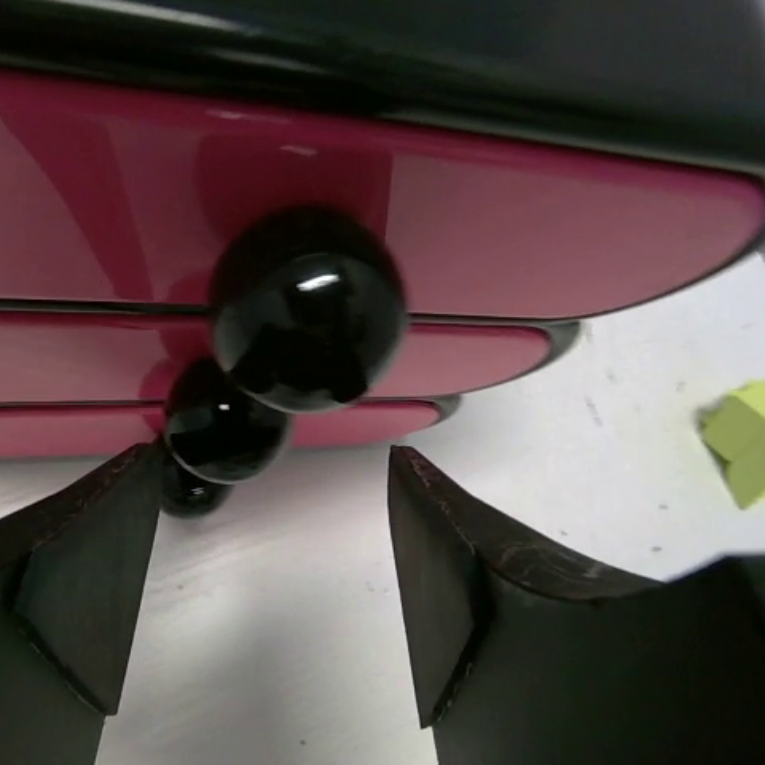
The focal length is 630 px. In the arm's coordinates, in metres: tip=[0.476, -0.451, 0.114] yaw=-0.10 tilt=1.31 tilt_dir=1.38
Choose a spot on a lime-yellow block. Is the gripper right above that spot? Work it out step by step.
Lime-yellow block: pixel (761, 431)
Going straight down, the gripper lands at: (271, 459)
Offset right in the image: about 0.259 m
Offset up in the image: about 0.055 m
Image right, in the arm's axes = (cos(yaw), sin(yaw)) = (cos(-0.10), sin(-0.10)) = (0.995, -0.100)
Image up, in the arm's axes = (-sin(yaw), cos(yaw)) = (0.100, 0.995)
Move = offset right * image right + offset up * image up = 0.259 * (0.995, -0.100) + 0.055 * (0.100, 0.995) = (0.263, 0.029) m
New position = tip + move = (0.476, -0.451) + (0.263, 0.029) = (0.739, -0.422) m
Distance to move = sqrt(0.263^2 + 0.029^2) = 0.265 m
Lined up (within 0.02 m)? 0.265 >= 0.02, so no
